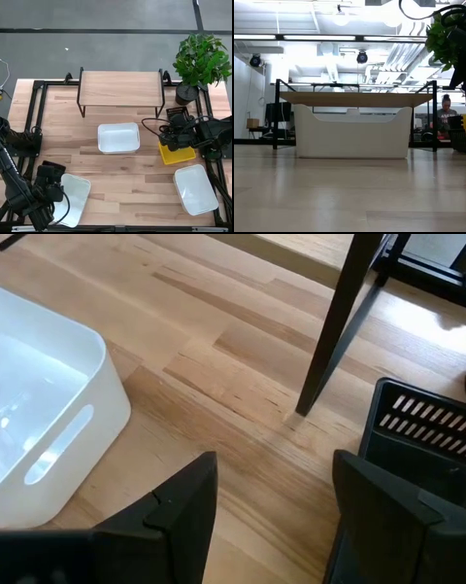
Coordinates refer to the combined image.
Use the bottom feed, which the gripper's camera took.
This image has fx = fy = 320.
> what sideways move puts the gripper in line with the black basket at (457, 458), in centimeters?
15.5 centimeters right or so.
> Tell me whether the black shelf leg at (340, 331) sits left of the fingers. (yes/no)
no
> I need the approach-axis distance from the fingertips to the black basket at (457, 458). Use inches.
Roughly 5.1 inches ahead of the tips.
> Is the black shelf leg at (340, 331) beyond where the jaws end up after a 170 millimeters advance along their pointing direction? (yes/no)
no
